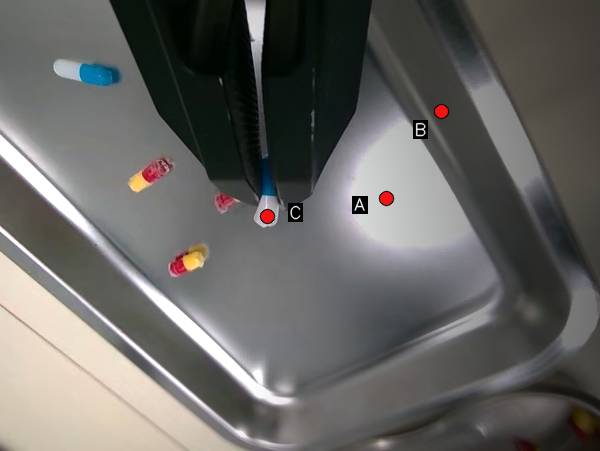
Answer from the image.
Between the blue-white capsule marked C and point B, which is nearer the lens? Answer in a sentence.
Pretty sure it's the blue-white capsule marked C.

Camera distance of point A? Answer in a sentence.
The depth is 172 mm.

